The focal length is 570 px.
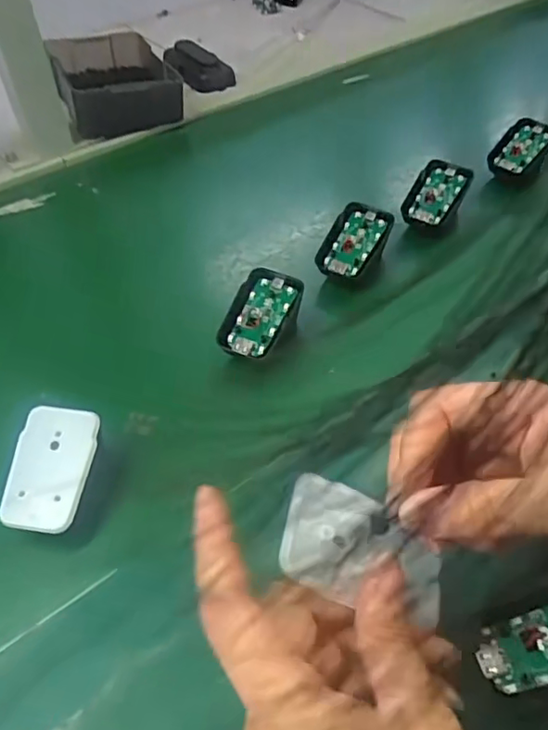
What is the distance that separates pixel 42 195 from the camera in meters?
0.550

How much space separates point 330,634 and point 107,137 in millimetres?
547

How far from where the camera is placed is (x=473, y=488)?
0.206 meters

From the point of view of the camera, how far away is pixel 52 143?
0.578 metres

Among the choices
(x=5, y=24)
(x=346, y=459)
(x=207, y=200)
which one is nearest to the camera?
(x=346, y=459)

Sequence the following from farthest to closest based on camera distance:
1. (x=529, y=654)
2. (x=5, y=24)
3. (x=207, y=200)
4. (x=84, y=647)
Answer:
(x=207, y=200) > (x=5, y=24) > (x=84, y=647) > (x=529, y=654)

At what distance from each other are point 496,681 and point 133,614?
187mm

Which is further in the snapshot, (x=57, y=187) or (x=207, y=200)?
(x=207, y=200)

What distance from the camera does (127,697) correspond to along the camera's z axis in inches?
11.42

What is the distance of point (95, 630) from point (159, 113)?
0.496m

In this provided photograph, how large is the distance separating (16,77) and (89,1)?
1.088m

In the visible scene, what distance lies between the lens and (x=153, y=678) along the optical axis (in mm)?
297

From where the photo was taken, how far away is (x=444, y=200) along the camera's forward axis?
1.663 feet

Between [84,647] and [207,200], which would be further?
[207,200]

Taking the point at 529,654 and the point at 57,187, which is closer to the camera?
the point at 529,654

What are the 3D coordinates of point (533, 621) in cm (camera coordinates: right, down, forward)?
(12.7, 12.5, 27.6)

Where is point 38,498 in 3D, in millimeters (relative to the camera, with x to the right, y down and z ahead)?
(-130, 74, 322)

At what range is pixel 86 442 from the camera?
0.332 meters

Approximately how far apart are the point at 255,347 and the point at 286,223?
33.2 centimetres

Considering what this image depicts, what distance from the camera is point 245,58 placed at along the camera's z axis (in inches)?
32.22

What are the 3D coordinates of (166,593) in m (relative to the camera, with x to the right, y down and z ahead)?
(-0.060, 0.127, 0.321)

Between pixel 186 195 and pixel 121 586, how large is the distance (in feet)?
1.461

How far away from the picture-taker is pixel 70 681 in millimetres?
290
